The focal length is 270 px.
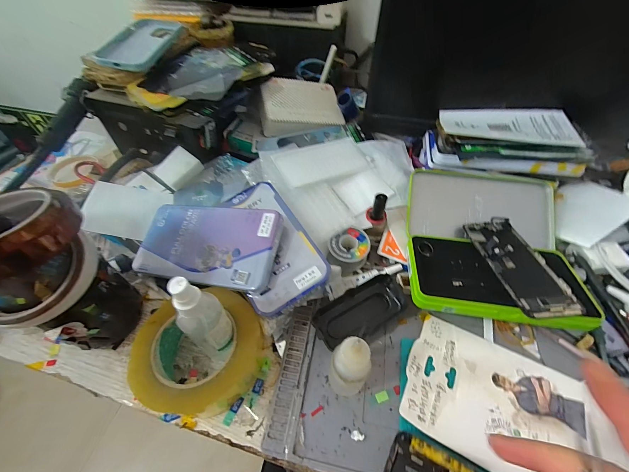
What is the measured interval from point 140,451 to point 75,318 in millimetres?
835

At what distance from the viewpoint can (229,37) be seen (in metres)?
0.497

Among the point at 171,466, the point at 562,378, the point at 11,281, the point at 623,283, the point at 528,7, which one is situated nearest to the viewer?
the point at 11,281

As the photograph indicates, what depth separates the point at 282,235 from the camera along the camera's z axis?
33.5 centimetres

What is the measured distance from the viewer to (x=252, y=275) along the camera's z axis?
0.297 m

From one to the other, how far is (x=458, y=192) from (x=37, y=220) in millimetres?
461

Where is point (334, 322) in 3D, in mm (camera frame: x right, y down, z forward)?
(23, 101, 319)

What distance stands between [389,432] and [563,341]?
0.225m

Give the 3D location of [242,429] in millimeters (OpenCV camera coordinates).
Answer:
(-71, 188, 267)

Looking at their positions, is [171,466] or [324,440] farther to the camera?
[171,466]

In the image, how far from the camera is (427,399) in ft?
0.879

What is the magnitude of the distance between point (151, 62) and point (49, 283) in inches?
13.79

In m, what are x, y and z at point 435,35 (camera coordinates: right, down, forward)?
(0.189, -0.312, 0.425)

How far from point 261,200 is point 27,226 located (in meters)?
0.222

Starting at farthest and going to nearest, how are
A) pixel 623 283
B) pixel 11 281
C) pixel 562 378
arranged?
pixel 623 283 → pixel 562 378 → pixel 11 281

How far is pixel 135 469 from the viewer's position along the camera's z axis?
0.786 meters

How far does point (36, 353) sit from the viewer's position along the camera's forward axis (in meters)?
0.324

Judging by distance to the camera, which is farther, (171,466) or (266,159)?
(171,466)

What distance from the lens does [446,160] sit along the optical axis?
0.386m

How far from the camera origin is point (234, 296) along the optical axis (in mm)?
309

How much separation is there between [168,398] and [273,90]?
0.441 m

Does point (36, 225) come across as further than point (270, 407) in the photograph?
No

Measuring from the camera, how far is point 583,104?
43.6 centimetres
